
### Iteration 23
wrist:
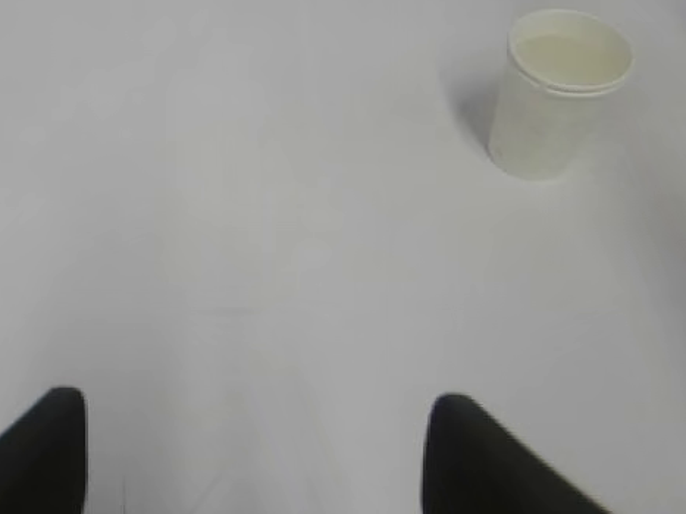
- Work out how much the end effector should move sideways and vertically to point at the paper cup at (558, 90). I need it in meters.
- Right: 0.167 metres / up: 0.003 metres

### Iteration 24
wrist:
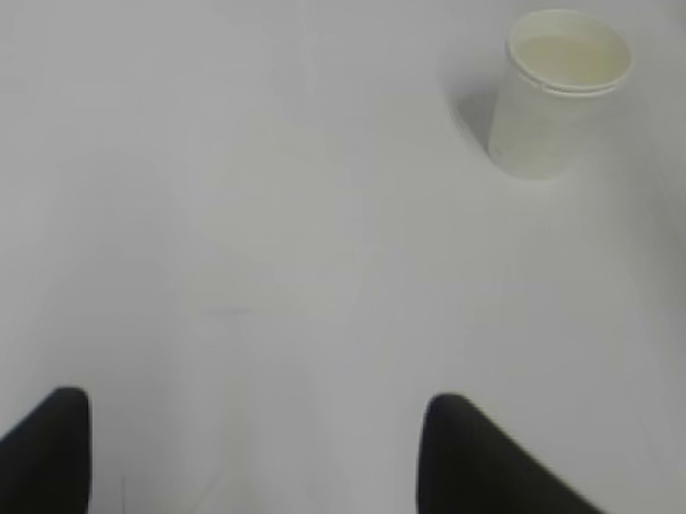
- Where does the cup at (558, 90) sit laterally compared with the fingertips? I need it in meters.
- Right: 0.167 metres
